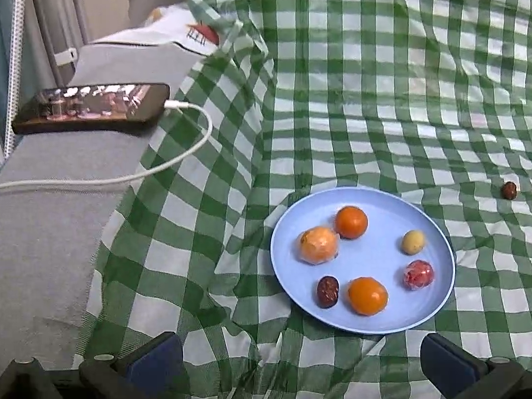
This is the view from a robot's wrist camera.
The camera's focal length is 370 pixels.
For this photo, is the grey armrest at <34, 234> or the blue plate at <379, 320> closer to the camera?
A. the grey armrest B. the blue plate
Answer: A.
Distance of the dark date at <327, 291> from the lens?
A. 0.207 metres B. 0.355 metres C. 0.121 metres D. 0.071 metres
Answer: B.
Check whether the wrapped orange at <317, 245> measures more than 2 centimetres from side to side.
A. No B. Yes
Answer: B.
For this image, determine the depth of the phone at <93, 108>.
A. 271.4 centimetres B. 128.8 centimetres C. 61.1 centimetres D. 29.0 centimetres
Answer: D.
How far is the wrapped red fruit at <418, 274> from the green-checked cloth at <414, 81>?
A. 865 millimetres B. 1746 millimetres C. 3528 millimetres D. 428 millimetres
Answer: D.
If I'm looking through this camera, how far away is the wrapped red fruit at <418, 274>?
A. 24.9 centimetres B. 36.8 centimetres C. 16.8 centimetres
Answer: B.
